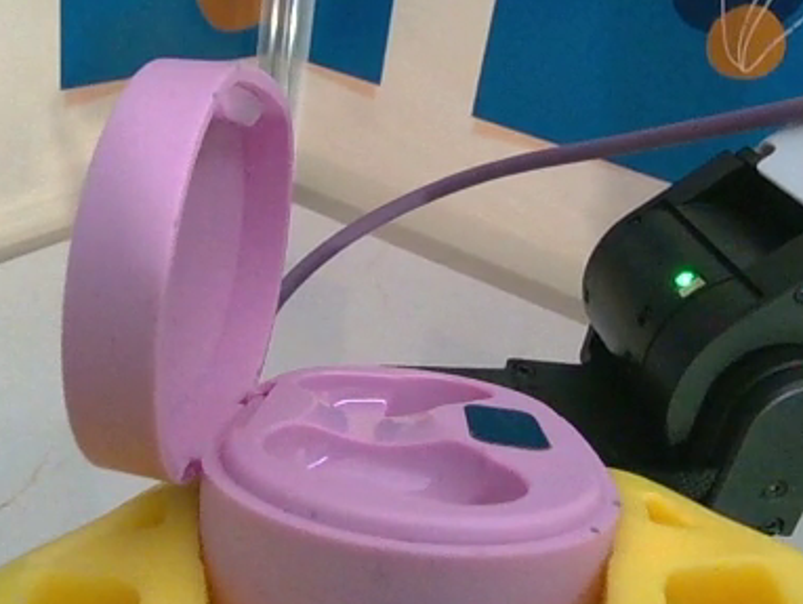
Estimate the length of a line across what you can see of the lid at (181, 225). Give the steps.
Physical size ≈ 3.5 cm
Edge pixels: (140, 475), (209, 64)
Size in the image = √((209 − 140)² + (475 − 64)²) = 417 px
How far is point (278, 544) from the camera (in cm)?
6.3
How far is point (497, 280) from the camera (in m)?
0.837
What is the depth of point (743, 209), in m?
0.234
